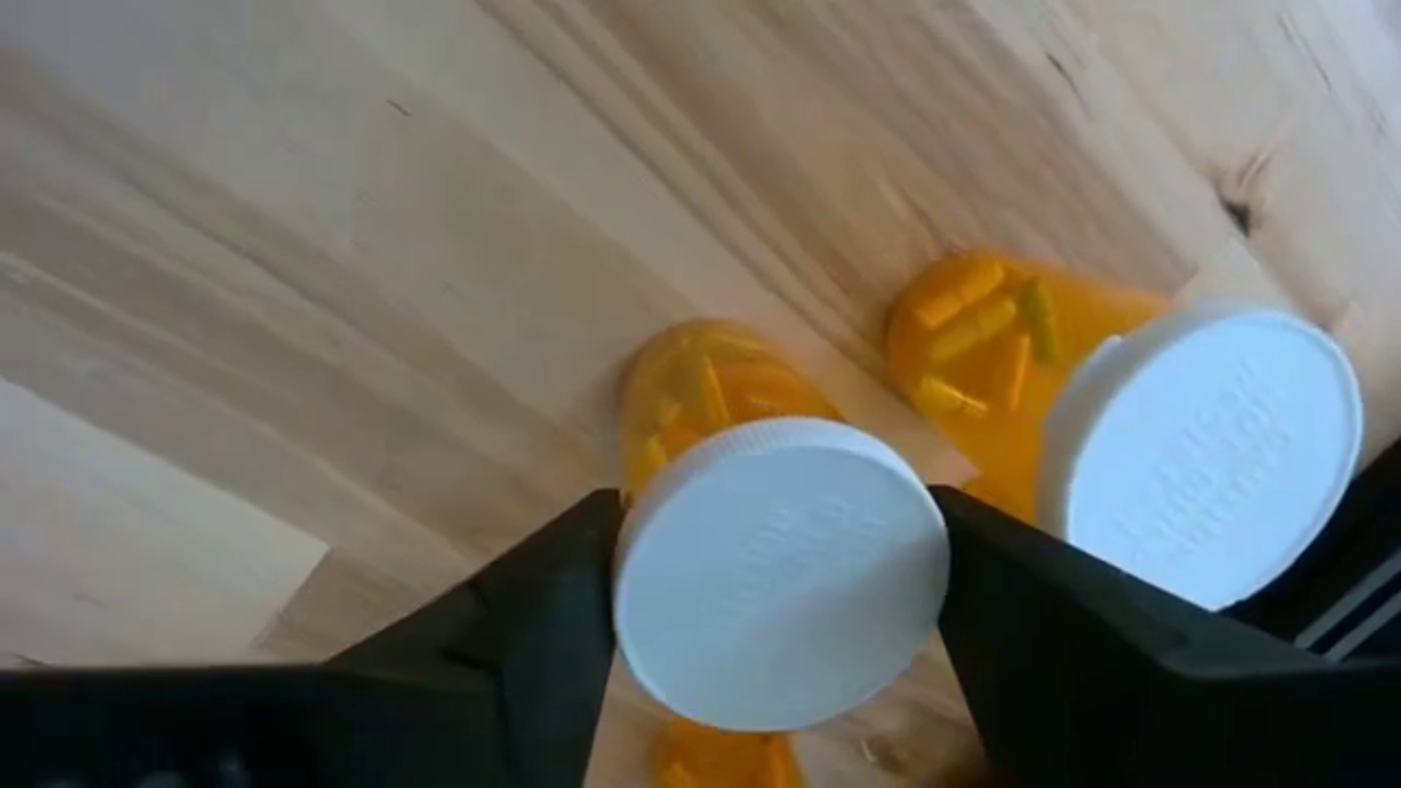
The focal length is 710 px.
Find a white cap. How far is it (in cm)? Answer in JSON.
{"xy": [784, 539], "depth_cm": 8.3}
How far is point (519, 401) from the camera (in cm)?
14.9
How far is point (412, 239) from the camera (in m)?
0.133
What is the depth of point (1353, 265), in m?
0.174
